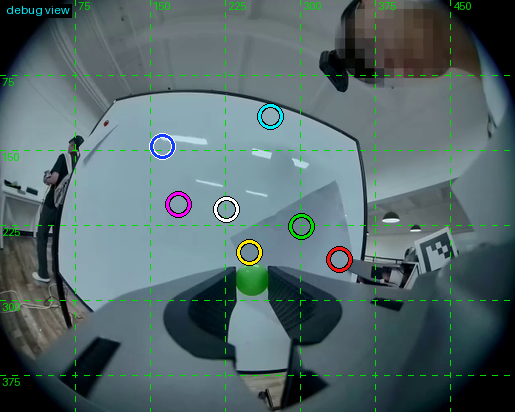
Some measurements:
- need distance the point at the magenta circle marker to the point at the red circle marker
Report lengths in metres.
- Roughly 0.444 m
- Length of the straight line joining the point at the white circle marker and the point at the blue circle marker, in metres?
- Roughly 0.261 m
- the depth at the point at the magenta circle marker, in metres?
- Roughly 0.253 m
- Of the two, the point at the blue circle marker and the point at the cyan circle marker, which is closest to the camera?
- The point at the blue circle marker
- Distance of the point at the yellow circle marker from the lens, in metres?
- Roughly 0.261 m
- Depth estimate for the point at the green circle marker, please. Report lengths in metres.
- Roughly 0.294 m
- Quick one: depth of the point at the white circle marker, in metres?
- Roughly 0.271 m
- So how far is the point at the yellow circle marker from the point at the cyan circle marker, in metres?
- Roughly 0.407 m
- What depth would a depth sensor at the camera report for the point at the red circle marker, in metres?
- Roughly 0.295 m
